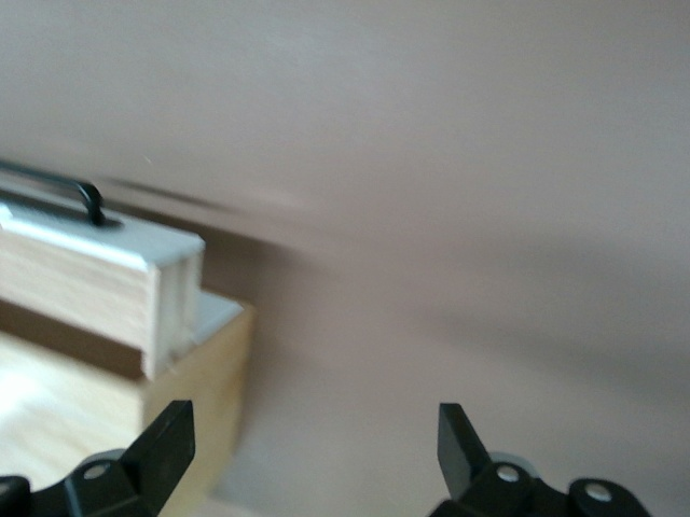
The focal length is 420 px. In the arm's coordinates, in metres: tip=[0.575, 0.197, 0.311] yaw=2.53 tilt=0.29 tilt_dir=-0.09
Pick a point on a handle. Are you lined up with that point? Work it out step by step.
Handle: pixel (90, 194)
Going straight down, the gripper lands at: (406, 244)
Offset right in the image ≈ -0.253 m
Offset up in the image ≈ 0.066 m
Image right, in the arm's axes = (cos(yaw), sin(yaw)) = (cos(2.53), sin(2.53)) = (-0.819, 0.574)
Image up, in the arm's axes = (-sin(yaw), cos(yaw)) = (-0.574, -0.819)
Move = offset right × image right + offset up × image up = -0.253 × (-0.819, 0.574) + 0.066 × (-0.574, -0.819) = (0.169, -0.199) m
Target = tip + move = (0.575, 0.197) + (0.169, -0.199) = (0.744, -0.002) m
Length of the move = √(0.169² + (-0.199)²) = 0.261 m
Lined up (within 0.02 m)? 0.261 ≥ 0.02, so no
